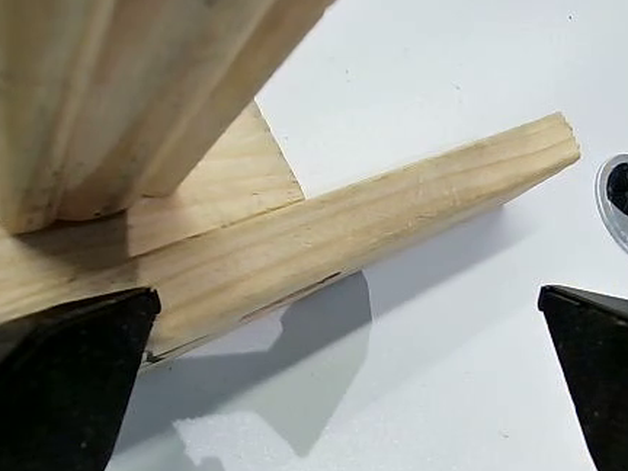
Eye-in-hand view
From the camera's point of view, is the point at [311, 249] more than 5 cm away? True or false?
true
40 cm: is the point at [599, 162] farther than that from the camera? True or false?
false
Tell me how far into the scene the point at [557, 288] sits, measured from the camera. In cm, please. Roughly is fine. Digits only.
9
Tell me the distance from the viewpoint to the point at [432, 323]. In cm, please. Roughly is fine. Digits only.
17
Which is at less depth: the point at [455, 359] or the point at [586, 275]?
point at [455, 359]
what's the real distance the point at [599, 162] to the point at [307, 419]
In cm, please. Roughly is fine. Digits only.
21
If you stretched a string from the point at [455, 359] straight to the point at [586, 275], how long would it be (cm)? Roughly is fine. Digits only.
9
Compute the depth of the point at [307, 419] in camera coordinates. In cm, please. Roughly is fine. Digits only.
14
